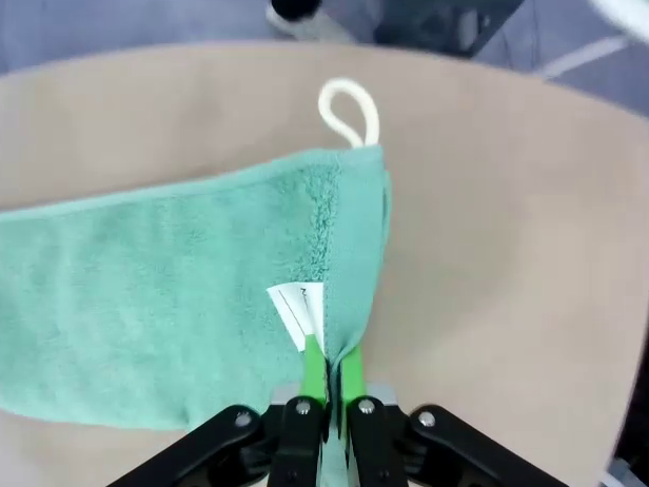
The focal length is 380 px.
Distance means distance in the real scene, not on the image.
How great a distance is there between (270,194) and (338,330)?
12.4 centimetres

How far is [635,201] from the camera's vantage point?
0.978ft

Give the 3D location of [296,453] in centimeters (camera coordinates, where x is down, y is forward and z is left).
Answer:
(5.2, 8.4, 0.7)

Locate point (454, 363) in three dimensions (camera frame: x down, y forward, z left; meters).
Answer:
(0.095, 0.283, -0.104)

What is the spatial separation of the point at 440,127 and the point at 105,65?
0.817 ft

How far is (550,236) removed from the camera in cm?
28.4

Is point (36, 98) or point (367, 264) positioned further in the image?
point (36, 98)

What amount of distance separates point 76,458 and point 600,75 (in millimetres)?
2002

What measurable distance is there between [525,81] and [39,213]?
394mm

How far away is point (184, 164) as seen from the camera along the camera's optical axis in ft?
0.786

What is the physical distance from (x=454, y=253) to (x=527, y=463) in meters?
0.212

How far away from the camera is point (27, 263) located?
8.88 inches

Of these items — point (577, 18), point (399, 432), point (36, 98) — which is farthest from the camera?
point (577, 18)

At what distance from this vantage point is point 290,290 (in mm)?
135

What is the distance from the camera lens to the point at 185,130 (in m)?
0.237

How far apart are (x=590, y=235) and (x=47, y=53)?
5.084 ft

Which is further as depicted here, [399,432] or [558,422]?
[558,422]

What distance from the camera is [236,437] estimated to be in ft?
0.293

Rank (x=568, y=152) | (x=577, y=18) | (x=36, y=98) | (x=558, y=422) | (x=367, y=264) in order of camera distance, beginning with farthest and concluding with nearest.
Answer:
(x=577, y=18) → (x=558, y=422) → (x=568, y=152) → (x=36, y=98) → (x=367, y=264)

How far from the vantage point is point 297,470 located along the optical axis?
0.258 ft

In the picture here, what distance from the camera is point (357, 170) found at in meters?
0.122

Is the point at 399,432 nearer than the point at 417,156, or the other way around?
the point at 399,432

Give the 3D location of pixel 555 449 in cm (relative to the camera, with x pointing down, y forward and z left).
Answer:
(22.3, 31.7, -25.3)
